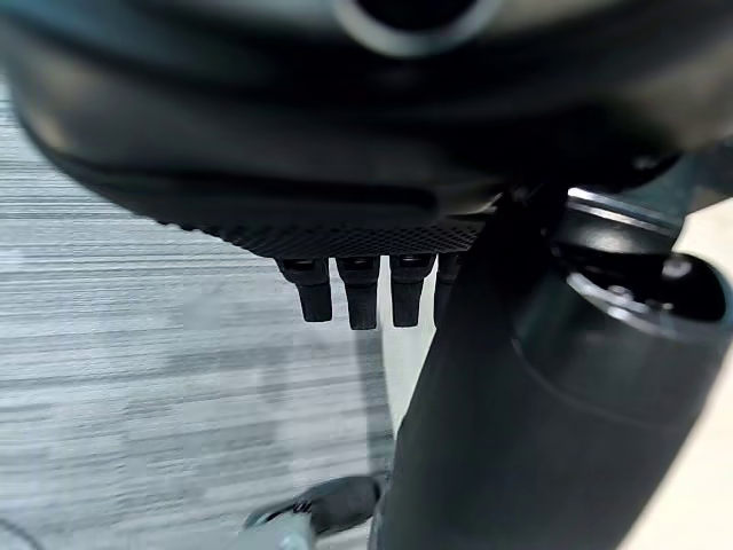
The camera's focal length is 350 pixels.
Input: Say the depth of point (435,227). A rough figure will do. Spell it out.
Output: Seventy-nine millimetres.
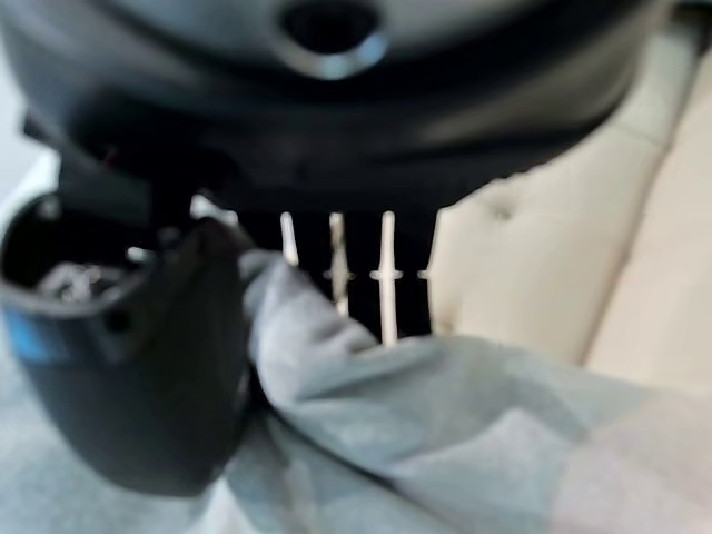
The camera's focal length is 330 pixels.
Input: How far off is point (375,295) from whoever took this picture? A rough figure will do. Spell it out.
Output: One hundred eighteen millimetres.
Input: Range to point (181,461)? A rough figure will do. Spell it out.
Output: Seventy millimetres.
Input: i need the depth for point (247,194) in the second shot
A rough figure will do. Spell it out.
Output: Seventy-two millimetres.
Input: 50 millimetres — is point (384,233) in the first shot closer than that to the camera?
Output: Nope.
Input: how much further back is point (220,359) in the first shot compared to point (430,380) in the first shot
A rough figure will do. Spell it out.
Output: Five hundred seven millimetres.
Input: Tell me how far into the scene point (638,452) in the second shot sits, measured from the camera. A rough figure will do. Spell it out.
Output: Ninety-one millimetres.
